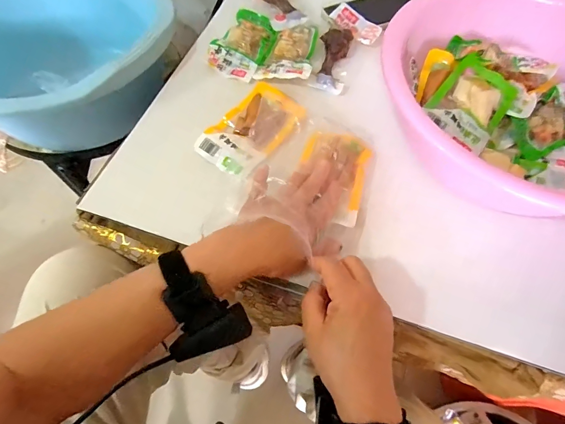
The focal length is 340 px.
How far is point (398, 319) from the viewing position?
13.38 inches

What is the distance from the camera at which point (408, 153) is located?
43.8 centimetres

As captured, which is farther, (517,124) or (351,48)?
(351,48)

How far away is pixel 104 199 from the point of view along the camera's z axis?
0.40 metres

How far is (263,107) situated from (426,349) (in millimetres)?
331

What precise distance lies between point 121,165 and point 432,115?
0.37 meters

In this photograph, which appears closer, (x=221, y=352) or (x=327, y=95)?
(x=327, y=95)

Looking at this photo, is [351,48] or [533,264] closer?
[533,264]

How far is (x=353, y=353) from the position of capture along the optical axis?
25.8 cm

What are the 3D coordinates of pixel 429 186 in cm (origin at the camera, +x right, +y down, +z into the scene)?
(18.1, -3.2, 41.7)

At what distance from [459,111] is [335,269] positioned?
0.801 feet

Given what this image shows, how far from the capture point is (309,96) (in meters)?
0.47

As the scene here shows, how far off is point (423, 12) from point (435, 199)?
231mm

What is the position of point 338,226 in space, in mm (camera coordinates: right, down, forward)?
(60, 16, 363)

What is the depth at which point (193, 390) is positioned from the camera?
0.74 m

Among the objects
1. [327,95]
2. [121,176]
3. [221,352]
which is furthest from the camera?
[221,352]

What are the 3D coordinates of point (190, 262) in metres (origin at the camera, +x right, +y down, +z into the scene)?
(-0.076, 0.042, 0.280)

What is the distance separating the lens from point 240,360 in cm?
60.9

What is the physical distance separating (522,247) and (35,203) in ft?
3.65

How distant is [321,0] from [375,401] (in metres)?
0.60

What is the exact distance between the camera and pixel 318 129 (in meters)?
0.42

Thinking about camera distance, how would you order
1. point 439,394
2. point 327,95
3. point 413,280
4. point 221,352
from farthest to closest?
point 439,394 > point 221,352 > point 327,95 > point 413,280

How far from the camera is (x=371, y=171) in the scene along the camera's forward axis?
16.42 inches
